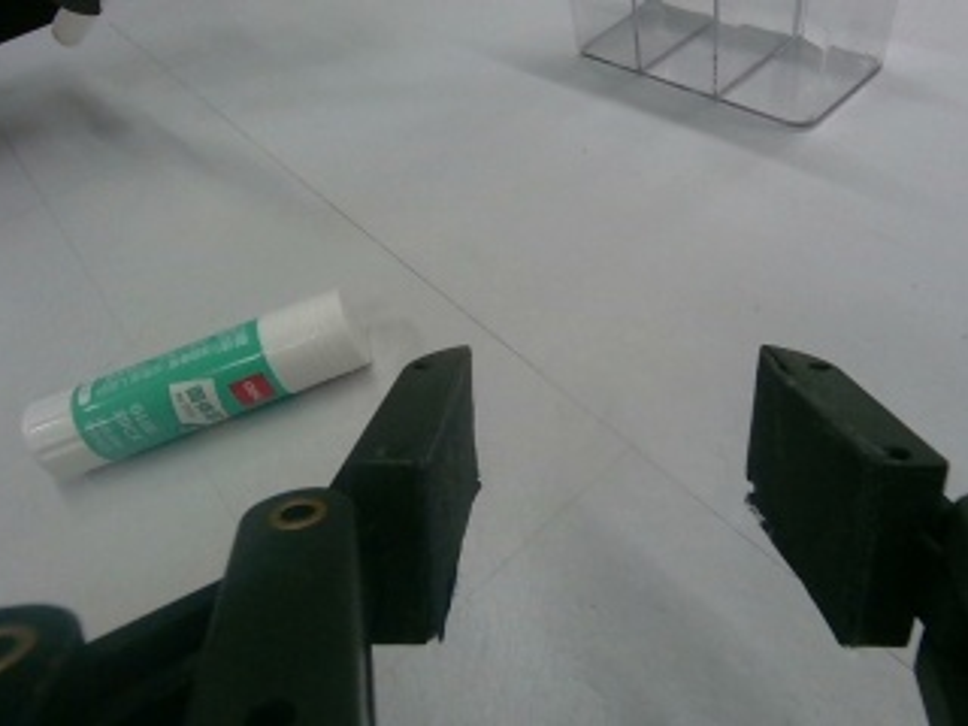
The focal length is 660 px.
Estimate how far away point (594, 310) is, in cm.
21.0
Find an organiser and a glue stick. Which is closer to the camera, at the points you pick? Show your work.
Organiser: pixel (733, 46), depth ≈ 24.7 cm
Glue stick: pixel (198, 382), depth ≈ 18.8 cm
Compare the depths: 18.8 < 24.7
Answer: glue stick
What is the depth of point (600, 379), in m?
0.193
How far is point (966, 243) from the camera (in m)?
0.202
